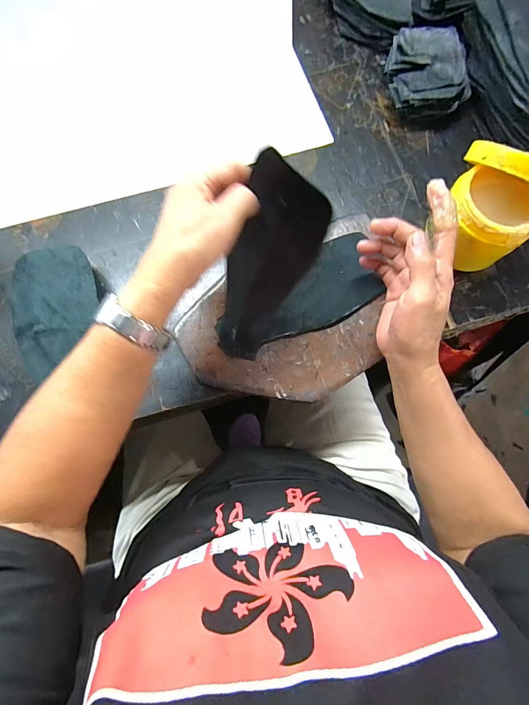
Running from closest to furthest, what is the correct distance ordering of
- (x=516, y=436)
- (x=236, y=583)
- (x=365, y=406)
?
(x=236, y=583), (x=365, y=406), (x=516, y=436)

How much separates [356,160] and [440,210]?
205 mm

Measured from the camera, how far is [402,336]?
0.986 ft

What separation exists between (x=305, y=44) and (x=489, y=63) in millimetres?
246

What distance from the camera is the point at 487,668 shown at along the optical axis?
0.16m

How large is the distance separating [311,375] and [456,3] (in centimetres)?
54.6

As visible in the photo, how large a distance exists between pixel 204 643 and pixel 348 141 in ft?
1.77

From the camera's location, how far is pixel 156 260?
0.809ft

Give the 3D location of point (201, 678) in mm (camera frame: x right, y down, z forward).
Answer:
(-31, 160, 168)

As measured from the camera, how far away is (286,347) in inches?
14.77

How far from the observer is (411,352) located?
303 millimetres

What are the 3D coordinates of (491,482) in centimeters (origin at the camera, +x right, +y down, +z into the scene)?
(20.6, 11.8, 31.3)

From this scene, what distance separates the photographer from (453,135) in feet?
1.53

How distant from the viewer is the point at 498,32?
41.2 cm

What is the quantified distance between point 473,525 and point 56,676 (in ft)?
1.08

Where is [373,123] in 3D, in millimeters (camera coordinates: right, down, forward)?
(149, -312, 468)

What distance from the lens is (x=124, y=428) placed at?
284 millimetres

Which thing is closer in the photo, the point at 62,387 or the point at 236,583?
the point at 236,583

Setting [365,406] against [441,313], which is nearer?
[441,313]

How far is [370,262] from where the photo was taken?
1.190 ft

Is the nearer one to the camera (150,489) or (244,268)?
(244,268)

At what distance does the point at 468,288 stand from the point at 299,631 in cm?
39.9

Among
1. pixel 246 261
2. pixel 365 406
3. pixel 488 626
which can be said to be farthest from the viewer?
pixel 365 406
